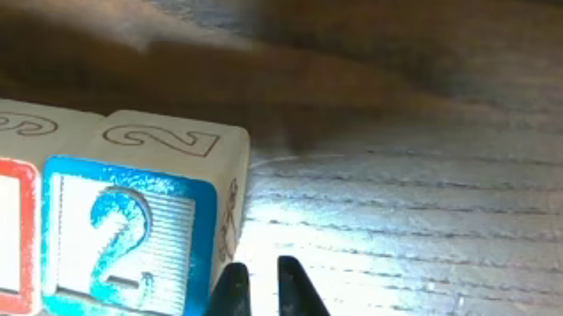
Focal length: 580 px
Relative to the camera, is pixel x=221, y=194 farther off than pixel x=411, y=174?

No.

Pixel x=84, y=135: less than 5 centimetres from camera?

No.

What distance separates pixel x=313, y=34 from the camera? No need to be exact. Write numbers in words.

Eleven centimetres.

